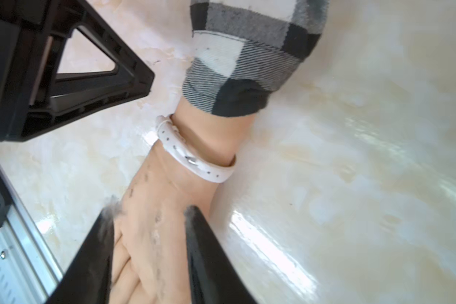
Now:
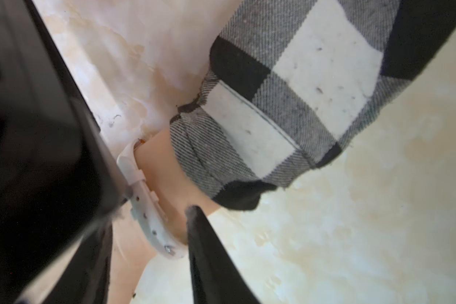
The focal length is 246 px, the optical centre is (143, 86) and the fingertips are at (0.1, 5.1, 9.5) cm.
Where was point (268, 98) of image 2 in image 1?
[212, 20]
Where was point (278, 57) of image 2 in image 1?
out of view
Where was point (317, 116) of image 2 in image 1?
[255, 11]
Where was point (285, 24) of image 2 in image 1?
out of view
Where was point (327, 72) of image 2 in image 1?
out of view
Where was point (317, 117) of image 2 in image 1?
[256, 12]
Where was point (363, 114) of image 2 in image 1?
out of view
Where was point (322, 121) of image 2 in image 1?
[263, 13]
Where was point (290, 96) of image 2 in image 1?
[226, 10]
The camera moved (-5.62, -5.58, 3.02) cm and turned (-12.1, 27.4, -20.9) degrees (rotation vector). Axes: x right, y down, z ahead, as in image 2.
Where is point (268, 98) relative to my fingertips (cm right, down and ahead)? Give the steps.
Same point in image 1: (212, 20)
Lens distortion: small
Corrected for the turn = (212, 20) rotated by (12.1, -27.4, 20.9) degrees = (124, -26)
Shift in x = 124 − 268 = -144 px
Pixels from centre = 124 − 143 = -19 px
Depth = (focal length × move right − pixels from centre × move ahead) / shift = (246 × (-5.62) − (-19) × 3.02) / (-144) = (-1382.52 − (-57.38)) / (-144) = -1325.14 / (-144) = 9.2 cm
Right of the camera = (x − centre x) × depth / focal length = (268 − 143) × 9.2 / 246 = 4.7 cm
Down from the camera = (y − centre y) × depth / focal length = (98 − 86) × 9.2 / 246 = 0.4 cm
Offset = (right, down, depth) − fingertips = (4.7, 0.4, 9.2) − (0.1, 5.1, 9.5) = (4.6, -4.7, -0.3) cm
Would closing now pinch that exact spot? no
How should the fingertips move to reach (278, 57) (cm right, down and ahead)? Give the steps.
Same point in image 1: out of view, so can't triangulate
Depth ≈ 10.0 cm
Right of the camera = (x − centre x) × depth / focal length = (278 − 143) × 10.0 / 246 = 5.5 cm
Down from the camera = (y − centre y) × depth / focal length = (57 − 86) × 10.0 / 246 = -1.2 cm
Offset = (right, down, depth) − fingertips = (5.5, -1.2, 10.0) − (0.1, 5.1, 9.5) = (5.4, -6.3, 0.5) cm
Would closing now pinch that exact spot? no
